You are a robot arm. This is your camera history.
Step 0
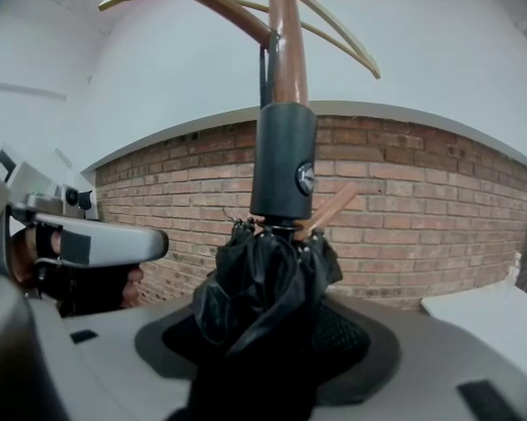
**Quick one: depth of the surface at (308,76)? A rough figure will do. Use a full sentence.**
As far as I can tell, the surface at (308,76) is 35 cm from the camera.

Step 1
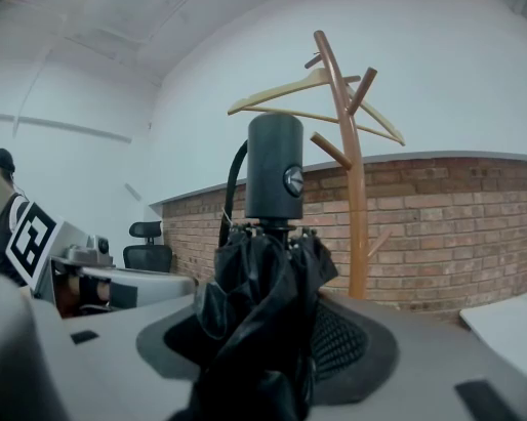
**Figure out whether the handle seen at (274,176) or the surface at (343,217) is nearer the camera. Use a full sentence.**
Of the two, the surface at (343,217) and the handle seen at (274,176), the one nearest the camera is the handle seen at (274,176).

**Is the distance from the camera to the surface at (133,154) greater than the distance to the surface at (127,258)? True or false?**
True.

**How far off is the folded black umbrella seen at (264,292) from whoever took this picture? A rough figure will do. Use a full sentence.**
As far as I can tell, the folded black umbrella seen at (264,292) is 7 cm from the camera.

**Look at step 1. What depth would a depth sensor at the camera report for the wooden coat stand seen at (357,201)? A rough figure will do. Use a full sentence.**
The estimated depth of the wooden coat stand seen at (357,201) from the camera is 25 cm.

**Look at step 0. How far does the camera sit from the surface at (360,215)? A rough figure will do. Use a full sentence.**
In camera coordinates, the surface at (360,215) has a depth of 49 cm.

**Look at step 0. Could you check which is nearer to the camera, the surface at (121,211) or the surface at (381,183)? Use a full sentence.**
Measured from the camera, the closer of the surface at (121,211) and the surface at (381,183) is the surface at (381,183).

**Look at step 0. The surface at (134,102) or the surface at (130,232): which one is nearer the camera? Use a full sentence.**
Looking at the surface at (134,102) and the surface at (130,232), the camera sits closer to the surface at (130,232).

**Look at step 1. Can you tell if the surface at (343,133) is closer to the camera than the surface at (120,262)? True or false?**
True.

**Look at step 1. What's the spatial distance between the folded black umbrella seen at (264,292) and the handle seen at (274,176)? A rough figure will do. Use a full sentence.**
Taking depth into account, the folded black umbrella seen at (264,292) and the handle seen at (274,176) are 7 cm apart.

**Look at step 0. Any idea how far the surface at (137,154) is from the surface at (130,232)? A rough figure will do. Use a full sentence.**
A straight line from the surface at (137,154) to the surface at (130,232) would be 99 cm long.

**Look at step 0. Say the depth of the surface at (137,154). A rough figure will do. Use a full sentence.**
The surface at (137,154) lies at roughly 75 cm from the camera.

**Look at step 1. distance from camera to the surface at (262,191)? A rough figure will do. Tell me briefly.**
The depth of the surface at (262,191) is 9 cm.

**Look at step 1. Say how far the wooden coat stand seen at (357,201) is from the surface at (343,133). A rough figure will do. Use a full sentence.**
The Euclidean distance from the wooden coat stand seen at (357,201) to the surface at (343,133) measures 13 cm.

